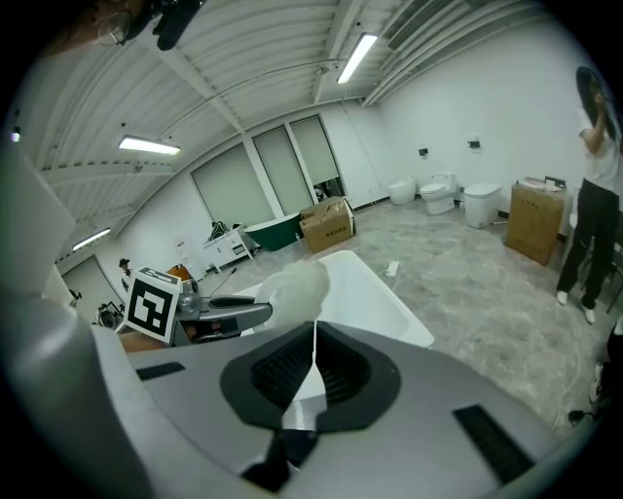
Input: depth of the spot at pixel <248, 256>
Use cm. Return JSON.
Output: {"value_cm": 342.4}
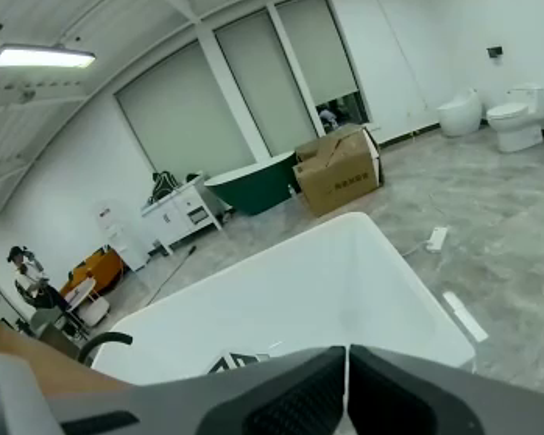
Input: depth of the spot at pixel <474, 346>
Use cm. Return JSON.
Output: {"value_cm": 62.7}
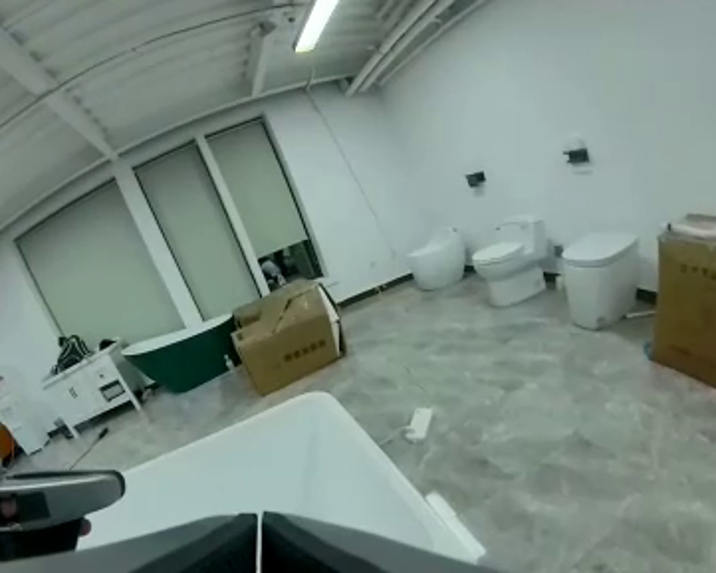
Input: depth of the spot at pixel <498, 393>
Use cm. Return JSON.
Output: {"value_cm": 153.6}
